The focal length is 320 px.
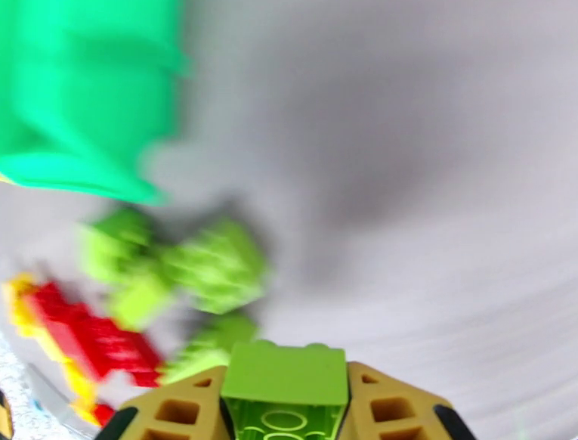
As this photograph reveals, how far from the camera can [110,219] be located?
146mm

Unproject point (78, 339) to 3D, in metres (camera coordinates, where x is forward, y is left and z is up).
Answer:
(0.188, 0.162, -0.091)

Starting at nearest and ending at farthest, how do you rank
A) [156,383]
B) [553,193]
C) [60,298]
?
[553,193]
[156,383]
[60,298]

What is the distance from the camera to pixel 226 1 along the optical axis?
11.2 centimetres

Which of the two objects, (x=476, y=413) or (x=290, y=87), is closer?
(x=290, y=87)

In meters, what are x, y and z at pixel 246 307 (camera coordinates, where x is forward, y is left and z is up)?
(0.164, 0.022, -0.046)

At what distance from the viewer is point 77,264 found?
19.9 centimetres

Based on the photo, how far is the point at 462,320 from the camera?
0.134 m

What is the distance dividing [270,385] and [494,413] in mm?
193

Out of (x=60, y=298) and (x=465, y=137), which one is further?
(x=60, y=298)

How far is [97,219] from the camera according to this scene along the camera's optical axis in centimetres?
17.5

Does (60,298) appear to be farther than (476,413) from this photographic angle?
Yes

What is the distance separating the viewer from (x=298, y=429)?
0.233ft

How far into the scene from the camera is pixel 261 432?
74 mm

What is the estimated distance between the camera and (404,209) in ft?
0.410

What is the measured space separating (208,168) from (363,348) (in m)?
0.119

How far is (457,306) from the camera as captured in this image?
13.3cm

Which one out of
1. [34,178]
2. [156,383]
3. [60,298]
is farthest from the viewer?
[60,298]

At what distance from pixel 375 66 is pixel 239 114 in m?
0.060

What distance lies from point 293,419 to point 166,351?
0.533 feet

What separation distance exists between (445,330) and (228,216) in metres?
0.122

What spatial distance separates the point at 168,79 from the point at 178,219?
0.071 meters

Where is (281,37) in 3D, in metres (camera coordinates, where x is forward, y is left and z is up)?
(0.113, 0.003, 0.074)
